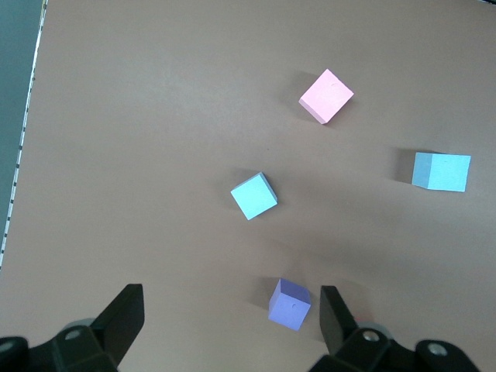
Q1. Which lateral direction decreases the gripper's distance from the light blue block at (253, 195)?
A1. right

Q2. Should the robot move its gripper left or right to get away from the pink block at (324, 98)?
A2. left

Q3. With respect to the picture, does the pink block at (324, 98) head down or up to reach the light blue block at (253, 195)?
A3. down

